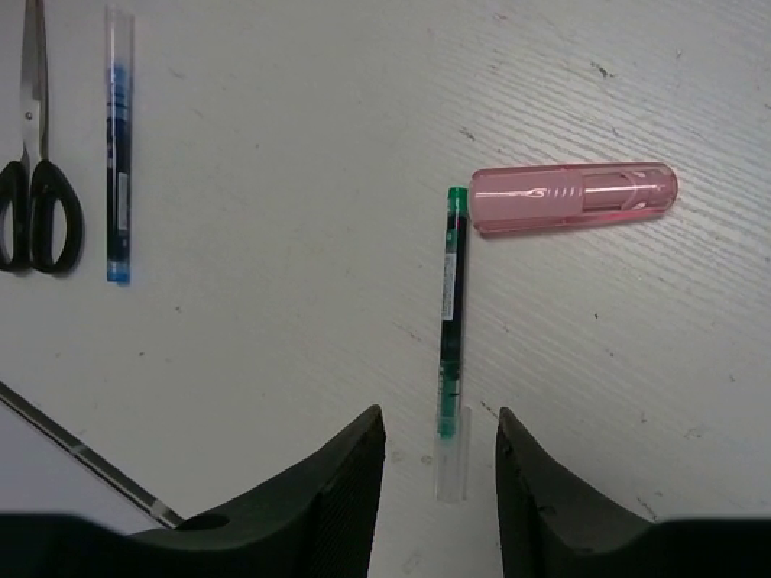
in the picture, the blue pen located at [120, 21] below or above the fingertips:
above
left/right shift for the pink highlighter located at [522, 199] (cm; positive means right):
+3.1
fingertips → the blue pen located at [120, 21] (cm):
30.0
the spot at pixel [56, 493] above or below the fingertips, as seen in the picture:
below
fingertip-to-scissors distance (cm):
30.4
